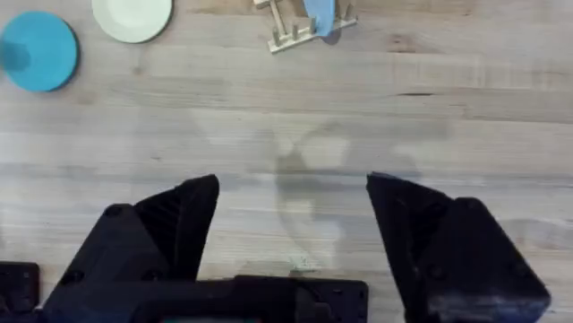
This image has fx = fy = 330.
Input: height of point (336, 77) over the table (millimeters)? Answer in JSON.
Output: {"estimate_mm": 0}
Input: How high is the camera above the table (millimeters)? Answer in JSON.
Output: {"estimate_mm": 479}
